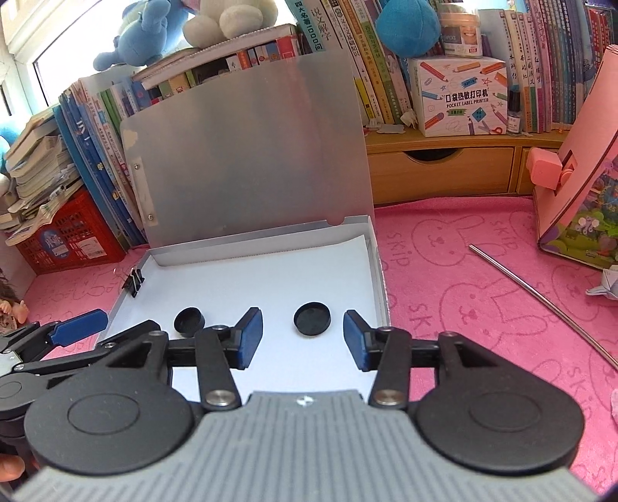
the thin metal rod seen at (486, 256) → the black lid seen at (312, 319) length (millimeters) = 192
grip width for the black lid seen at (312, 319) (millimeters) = 33
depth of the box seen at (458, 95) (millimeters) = 263
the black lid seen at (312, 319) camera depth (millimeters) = 253
